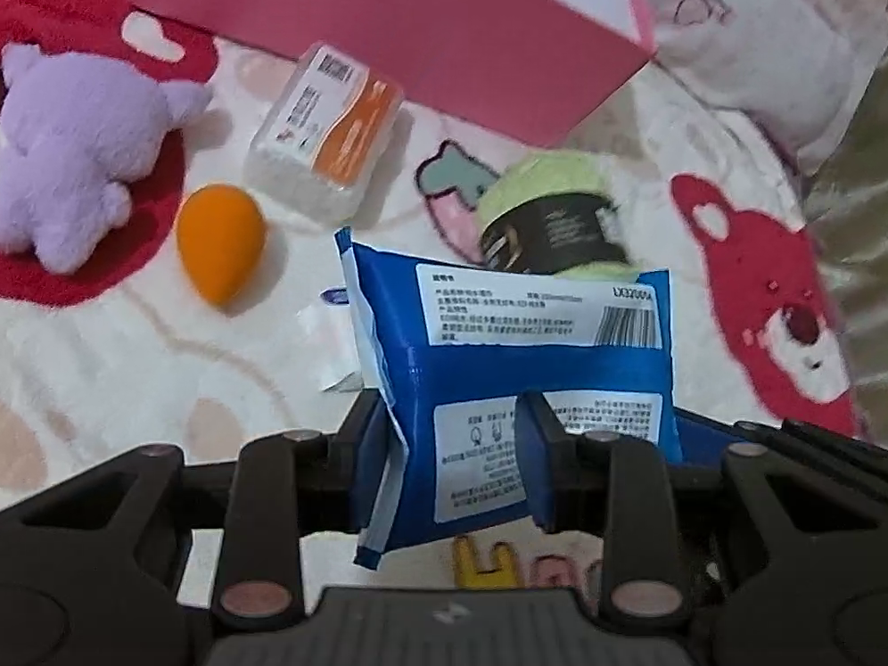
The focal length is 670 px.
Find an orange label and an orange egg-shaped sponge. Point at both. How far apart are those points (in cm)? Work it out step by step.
Orange label: at (359, 128), depth ~ 33.0 cm
Orange egg-shaped sponge: at (219, 245), depth ~ 26.2 cm
Difference in the image plane ~ 7.7 cm
Depth difference = 33.0 - 26.2 = 6.8 cm
Distance = sqrt(difference in the image plane**2 + depth difference**2) = sqrt(7.7**2 + 6.8**2) = 10.3 cm
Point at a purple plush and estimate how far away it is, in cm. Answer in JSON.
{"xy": [75, 147], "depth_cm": 24.4}
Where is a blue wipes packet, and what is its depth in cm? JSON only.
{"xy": [512, 325], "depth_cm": 14.6}
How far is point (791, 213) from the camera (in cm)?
54.8
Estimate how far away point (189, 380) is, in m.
0.26
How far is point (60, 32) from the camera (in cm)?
29.3
